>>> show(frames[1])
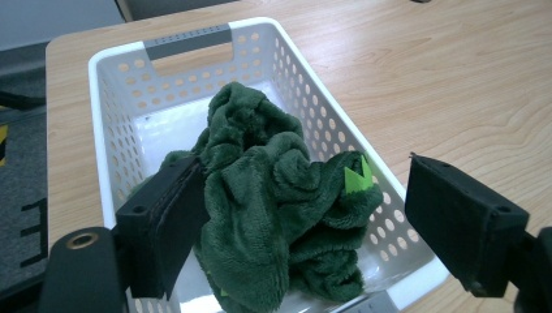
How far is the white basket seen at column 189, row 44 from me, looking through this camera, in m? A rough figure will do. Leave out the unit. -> 0.26
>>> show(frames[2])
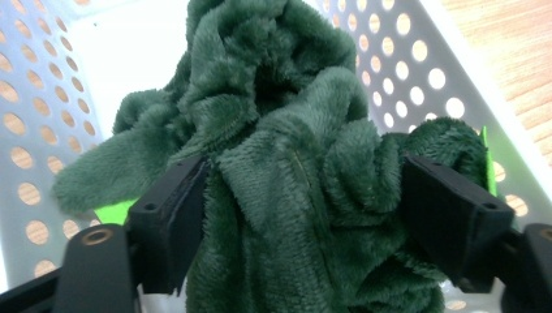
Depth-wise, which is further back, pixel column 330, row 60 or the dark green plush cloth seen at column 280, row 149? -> pixel column 330, row 60
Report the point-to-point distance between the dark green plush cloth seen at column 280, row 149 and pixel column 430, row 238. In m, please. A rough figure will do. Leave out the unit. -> 0.05
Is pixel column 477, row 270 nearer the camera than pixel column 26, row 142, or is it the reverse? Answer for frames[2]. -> pixel column 477, row 270
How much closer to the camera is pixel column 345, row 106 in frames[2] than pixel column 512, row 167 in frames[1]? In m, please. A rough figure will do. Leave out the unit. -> 0.18
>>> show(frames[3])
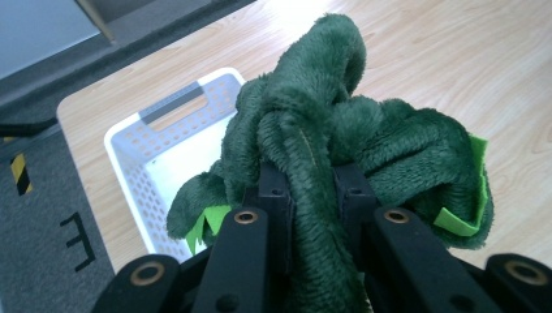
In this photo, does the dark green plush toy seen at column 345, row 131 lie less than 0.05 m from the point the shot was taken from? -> No.
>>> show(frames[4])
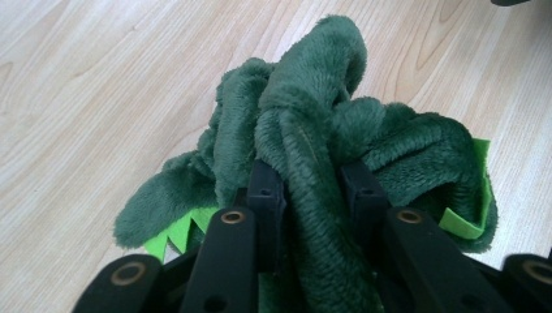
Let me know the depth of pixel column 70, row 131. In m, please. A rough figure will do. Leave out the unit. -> 0.20
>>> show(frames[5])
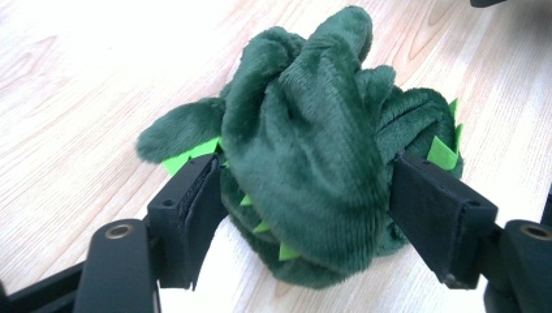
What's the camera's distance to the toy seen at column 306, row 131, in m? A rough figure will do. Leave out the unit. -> 0.11
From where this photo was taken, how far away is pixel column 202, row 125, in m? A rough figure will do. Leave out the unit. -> 0.15
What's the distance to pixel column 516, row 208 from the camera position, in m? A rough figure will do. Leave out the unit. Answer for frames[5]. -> 0.20
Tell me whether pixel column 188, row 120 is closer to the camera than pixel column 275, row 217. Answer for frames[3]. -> No.
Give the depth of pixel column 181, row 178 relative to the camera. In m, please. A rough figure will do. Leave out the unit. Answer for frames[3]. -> 0.37
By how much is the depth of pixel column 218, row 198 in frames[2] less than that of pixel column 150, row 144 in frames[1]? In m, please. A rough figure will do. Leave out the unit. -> 0.20
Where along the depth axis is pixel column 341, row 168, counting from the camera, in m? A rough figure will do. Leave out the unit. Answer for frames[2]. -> 0.08
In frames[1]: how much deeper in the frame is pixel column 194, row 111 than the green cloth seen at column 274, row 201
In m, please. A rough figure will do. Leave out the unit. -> 0.14
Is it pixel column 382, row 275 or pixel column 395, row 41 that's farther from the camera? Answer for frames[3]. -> pixel column 395, row 41
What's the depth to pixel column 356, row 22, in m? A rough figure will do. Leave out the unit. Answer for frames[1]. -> 0.41
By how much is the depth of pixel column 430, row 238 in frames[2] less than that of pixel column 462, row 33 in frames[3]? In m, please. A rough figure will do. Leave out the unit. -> 0.37
